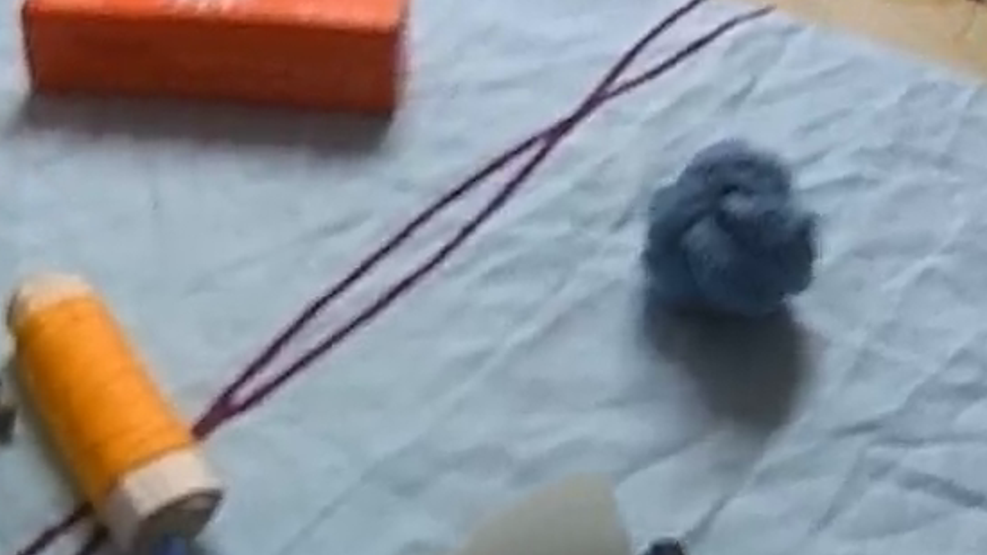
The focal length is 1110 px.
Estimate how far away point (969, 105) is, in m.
0.253
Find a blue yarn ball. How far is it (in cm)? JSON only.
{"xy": [724, 237], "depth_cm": 19.1}
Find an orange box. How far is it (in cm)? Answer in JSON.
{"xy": [212, 36], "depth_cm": 24.1}
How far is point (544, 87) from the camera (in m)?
0.259
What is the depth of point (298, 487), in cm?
17.9
